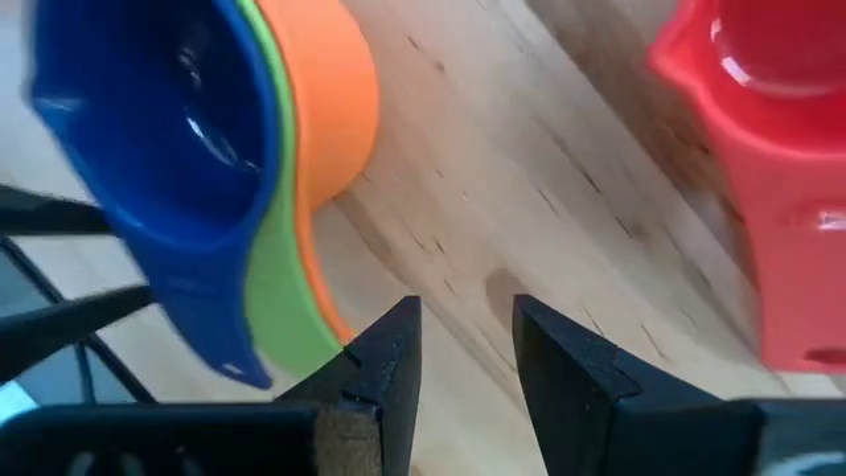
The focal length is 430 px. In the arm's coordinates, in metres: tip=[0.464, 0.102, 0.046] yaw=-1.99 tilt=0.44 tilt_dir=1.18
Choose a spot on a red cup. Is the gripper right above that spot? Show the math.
Red cup: at (768, 98)
Spot straight below the gripper: (521, 249)
Error right in the image: about 0.057 m
Error up in the image: about 0.052 m
Image right, in the arm's axes = (cos(yaw), sin(yaw)) = (cos(-1.99), sin(-1.99)) = (-0.407, -0.913)
Image up, in the arm's axes = (-sin(yaw), cos(yaw)) = (0.913, -0.407)
Move = error right * image right + error up * image up = 0.057 * (-0.407, -0.913) + 0.052 * (0.913, -0.407) = (0.024, -0.073) m
New position = tip + move = (0.464, 0.102) + (0.024, -0.073) = (0.488, 0.029) m
Length of the move = sqrt(0.024^2 + (-0.073)^2) = 0.077 m
Lined up (within 0.02 m)? 0.077 >= 0.02, so no
